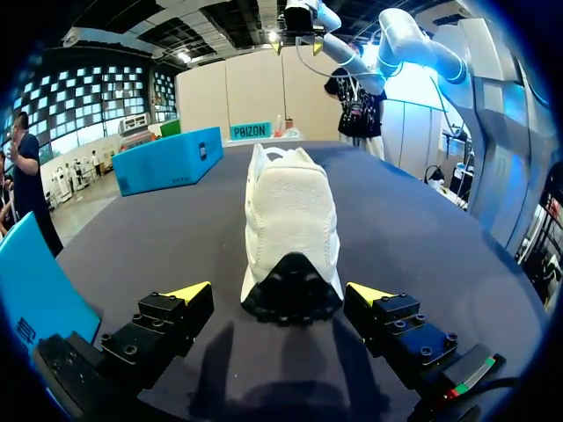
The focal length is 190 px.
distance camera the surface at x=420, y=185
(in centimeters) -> About 39.8 centimeters
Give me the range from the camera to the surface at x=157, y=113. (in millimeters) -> About 3815 millimeters
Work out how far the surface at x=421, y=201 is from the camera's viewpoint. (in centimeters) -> About 31.5 centimeters
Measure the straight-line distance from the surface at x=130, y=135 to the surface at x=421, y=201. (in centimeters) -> About 403.7 centimeters
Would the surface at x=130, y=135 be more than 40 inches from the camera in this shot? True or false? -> True
